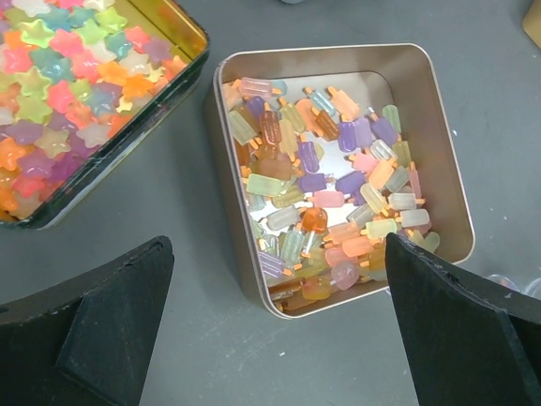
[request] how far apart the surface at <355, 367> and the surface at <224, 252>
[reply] 150mm or so.
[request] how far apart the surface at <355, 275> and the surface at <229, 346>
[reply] 113mm or so.
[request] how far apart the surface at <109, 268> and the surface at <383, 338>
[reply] 279mm or so.
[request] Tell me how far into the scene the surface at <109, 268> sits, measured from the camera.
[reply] Depth: 109mm.
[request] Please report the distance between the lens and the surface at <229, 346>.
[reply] Looks like 279mm.
